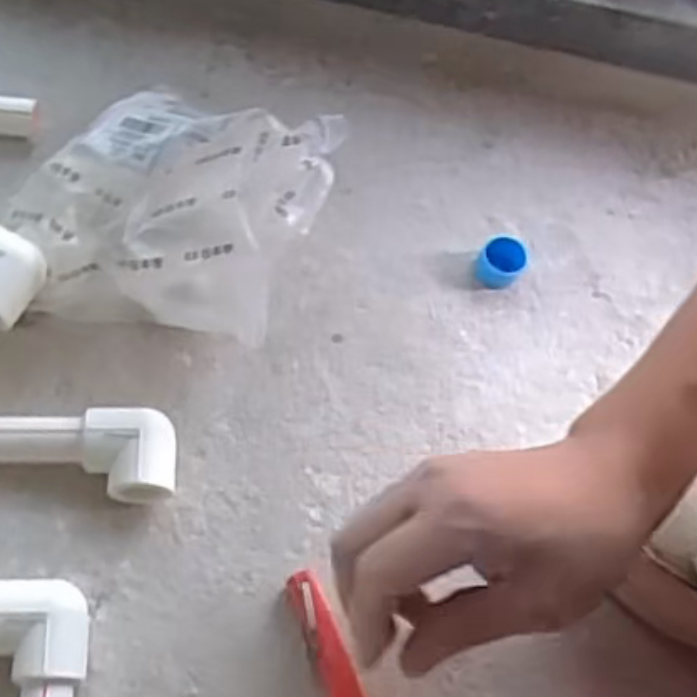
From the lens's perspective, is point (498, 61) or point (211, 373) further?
point (498, 61)

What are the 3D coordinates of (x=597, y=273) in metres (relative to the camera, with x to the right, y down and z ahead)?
(0.158, -0.050, 0.644)

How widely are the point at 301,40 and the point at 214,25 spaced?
0.218ft

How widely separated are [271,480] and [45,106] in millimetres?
315

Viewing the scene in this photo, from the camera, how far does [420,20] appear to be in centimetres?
66.5

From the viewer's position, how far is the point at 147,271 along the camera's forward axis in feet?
1.644

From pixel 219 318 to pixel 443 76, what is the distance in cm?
28.4

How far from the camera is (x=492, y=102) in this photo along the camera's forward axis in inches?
27.46

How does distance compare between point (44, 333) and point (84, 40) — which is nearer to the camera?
point (44, 333)

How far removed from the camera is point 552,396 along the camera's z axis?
23.61 inches

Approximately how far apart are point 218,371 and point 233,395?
0.017 meters

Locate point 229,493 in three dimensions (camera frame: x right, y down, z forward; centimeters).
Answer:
(-6.8, 8.2, 53.6)

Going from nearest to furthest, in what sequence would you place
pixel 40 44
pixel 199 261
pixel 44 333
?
1. pixel 199 261
2. pixel 44 333
3. pixel 40 44

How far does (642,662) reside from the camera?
1.727ft

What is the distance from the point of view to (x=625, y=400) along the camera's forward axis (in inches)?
17.77

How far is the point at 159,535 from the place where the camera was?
0.518m

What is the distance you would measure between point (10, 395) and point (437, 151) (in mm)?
333

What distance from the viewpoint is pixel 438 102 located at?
0.691 metres

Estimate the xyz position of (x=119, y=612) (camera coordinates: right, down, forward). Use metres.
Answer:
(-0.122, 0.140, 0.497)

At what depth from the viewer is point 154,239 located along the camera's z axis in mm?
499

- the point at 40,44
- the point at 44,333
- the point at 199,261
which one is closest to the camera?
the point at 199,261

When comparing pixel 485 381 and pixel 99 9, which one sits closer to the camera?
pixel 485 381

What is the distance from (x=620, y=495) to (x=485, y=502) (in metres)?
0.060
